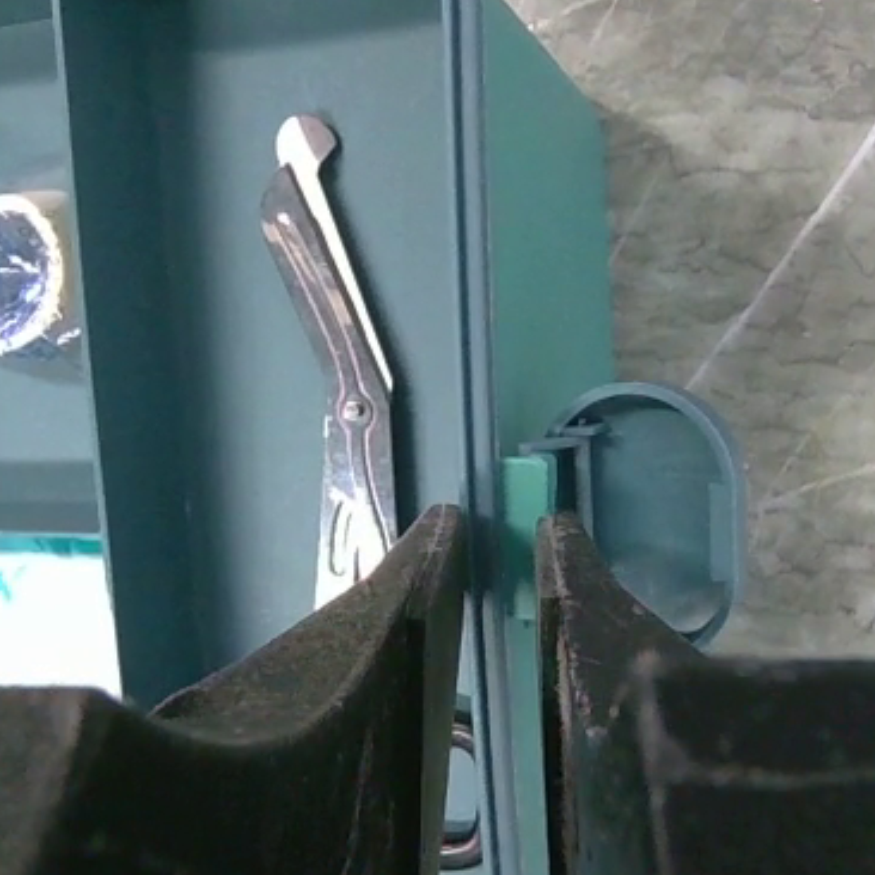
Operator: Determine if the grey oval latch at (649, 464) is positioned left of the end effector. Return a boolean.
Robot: False
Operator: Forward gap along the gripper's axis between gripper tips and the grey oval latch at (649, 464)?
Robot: To be level with the grey oval latch at (649, 464), the gripper must still advance 1.0 cm.
